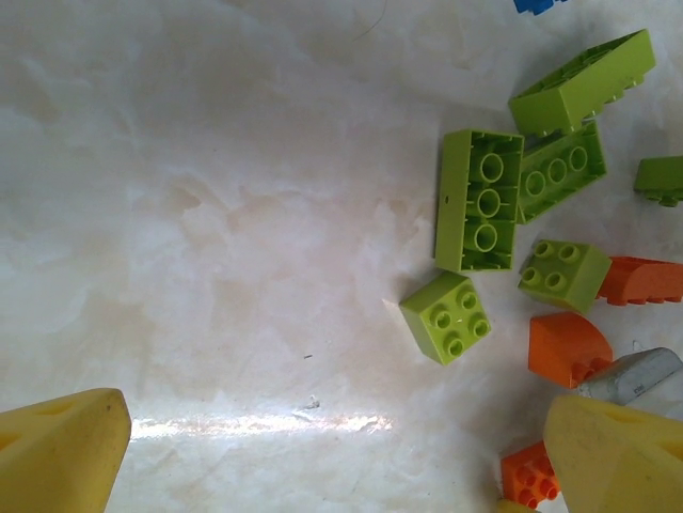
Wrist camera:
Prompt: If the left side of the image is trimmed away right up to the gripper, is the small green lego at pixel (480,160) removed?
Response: no

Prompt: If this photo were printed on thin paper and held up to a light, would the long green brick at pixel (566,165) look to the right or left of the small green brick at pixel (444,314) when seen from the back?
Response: left

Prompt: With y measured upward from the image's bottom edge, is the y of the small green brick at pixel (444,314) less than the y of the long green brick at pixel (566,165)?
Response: yes

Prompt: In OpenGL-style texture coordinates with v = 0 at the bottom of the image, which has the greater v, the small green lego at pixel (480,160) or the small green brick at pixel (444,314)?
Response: the small green lego

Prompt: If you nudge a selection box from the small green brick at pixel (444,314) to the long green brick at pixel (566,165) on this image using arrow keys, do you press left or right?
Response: right

